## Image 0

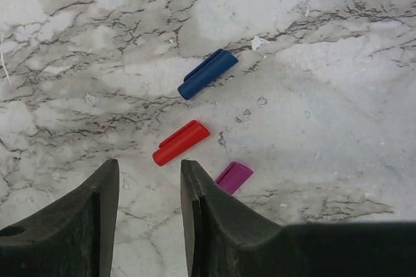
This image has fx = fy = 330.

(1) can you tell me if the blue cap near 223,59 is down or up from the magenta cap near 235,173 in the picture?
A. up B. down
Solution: A
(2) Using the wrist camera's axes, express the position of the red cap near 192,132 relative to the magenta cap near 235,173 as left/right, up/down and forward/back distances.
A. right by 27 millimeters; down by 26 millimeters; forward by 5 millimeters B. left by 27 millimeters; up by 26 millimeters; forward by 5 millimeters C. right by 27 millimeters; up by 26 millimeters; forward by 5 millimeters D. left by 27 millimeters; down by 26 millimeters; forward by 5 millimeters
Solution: B
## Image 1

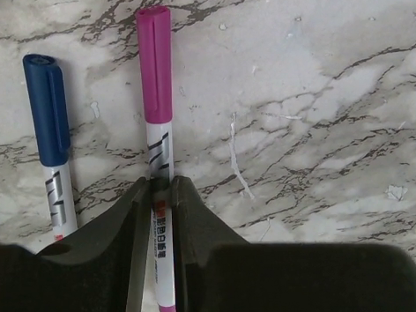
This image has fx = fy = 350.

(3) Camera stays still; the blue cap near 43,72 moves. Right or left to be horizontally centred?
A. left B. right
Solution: B
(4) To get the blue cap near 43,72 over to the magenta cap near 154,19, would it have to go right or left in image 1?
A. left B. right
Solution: B
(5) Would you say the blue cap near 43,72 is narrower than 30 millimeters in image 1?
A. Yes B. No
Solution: A
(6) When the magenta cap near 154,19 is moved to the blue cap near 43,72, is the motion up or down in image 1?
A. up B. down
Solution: B
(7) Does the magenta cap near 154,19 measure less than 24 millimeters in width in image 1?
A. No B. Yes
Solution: B
